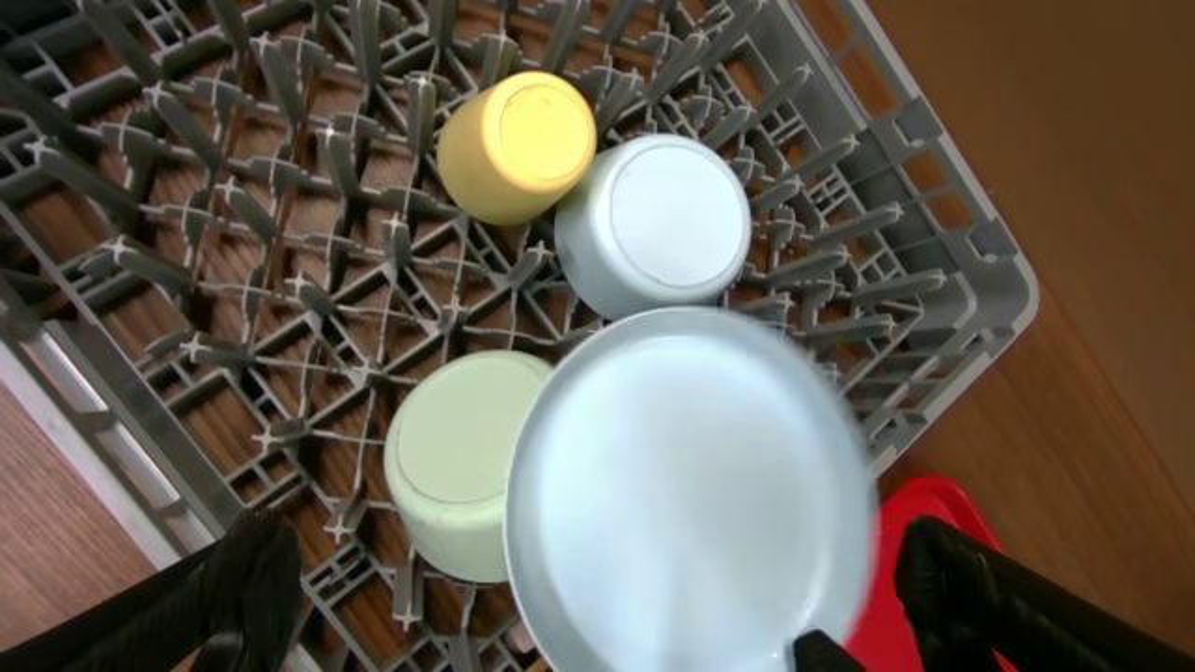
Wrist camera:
Input: How wide does the hand have to open to take the yellow cup? Reply in plain English.
Output: I'd estimate 6.4 centimeters.
Input: If I'm looking through this camera, how far away is the pale-blue bowl? Reply in plain English.
Output: 33.6 centimeters from the camera.
Input: Taking depth into account, what's the distance between the yellow cup seen at (x=518, y=144) and the pale-blue bowl seen at (x=652, y=221)? Reply in plain English.
Output: Roughly 8.8 centimeters.
